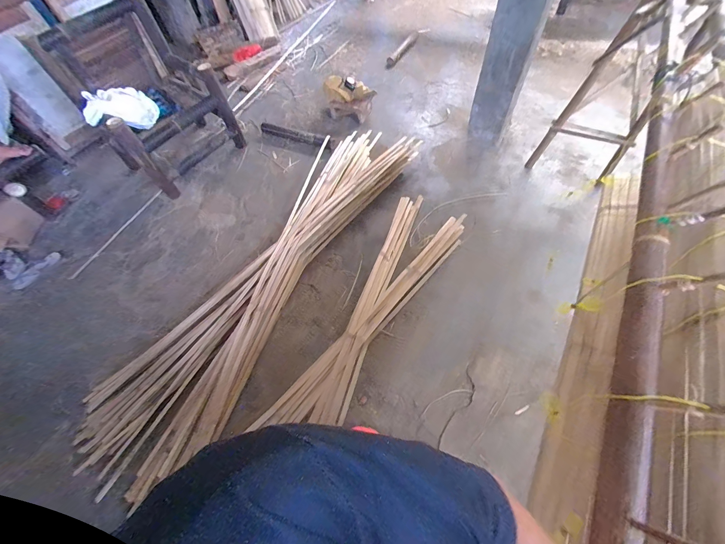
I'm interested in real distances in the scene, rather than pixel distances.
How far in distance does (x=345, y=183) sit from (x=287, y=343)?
2.942 feet

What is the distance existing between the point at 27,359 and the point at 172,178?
1.121 meters

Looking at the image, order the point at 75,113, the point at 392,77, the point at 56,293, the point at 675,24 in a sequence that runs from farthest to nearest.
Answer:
the point at 392,77 > the point at 75,113 > the point at 56,293 > the point at 675,24

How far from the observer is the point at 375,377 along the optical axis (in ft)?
4.210

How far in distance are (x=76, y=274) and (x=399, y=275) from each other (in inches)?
63.40

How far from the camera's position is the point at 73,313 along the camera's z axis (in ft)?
4.806

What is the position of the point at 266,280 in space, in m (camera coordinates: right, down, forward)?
(-0.442, 0.038, 1.404)

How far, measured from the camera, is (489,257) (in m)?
1.544

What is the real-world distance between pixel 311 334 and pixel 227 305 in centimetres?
39.9

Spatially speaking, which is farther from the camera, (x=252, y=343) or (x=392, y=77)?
(x=392, y=77)

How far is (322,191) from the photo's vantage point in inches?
64.64

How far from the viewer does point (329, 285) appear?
1503 millimetres

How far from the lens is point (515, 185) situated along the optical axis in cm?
172.2

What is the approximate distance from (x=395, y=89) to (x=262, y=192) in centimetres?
124.8

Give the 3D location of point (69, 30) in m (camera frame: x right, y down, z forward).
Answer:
(-1.324, -1.093, 1.387)

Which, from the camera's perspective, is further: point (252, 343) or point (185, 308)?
point (185, 308)

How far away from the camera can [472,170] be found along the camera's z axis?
70.52 inches

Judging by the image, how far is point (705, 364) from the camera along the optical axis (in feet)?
1.434

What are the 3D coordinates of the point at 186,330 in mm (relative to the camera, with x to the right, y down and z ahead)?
(-772, 257, 1345)

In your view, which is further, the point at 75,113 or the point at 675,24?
the point at 75,113

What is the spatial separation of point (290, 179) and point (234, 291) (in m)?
0.802

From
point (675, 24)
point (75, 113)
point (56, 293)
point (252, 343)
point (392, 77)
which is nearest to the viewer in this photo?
point (675, 24)

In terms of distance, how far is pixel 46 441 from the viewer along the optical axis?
1171mm
